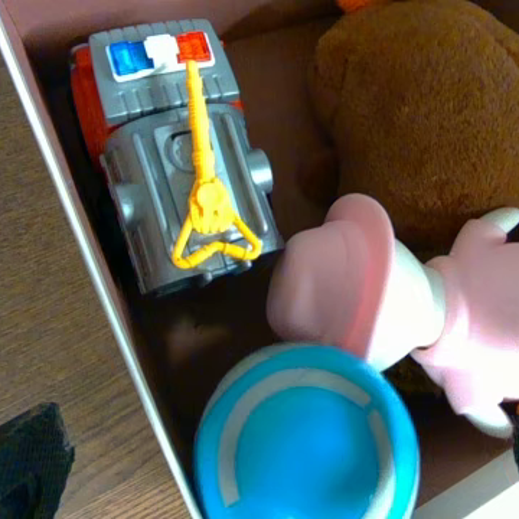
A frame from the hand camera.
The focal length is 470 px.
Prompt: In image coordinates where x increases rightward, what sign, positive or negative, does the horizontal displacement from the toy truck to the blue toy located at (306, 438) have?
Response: positive

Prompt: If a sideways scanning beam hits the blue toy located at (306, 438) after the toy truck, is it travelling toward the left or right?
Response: right

